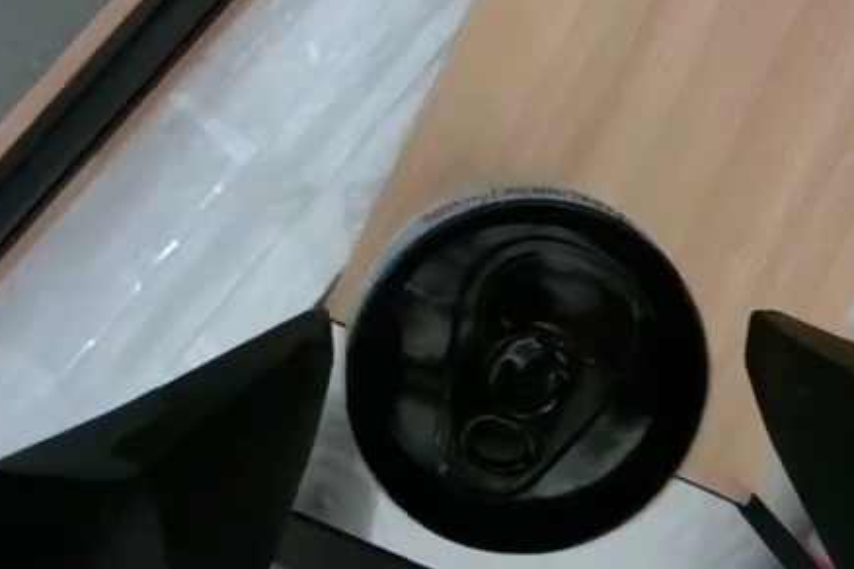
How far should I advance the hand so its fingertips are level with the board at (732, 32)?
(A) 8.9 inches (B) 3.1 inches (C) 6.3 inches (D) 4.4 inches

C

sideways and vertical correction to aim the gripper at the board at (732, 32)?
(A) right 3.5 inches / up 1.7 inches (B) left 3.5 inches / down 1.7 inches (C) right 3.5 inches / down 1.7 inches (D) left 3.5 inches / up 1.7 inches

A

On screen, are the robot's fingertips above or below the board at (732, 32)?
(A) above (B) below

B

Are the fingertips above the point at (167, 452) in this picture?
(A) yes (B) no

A

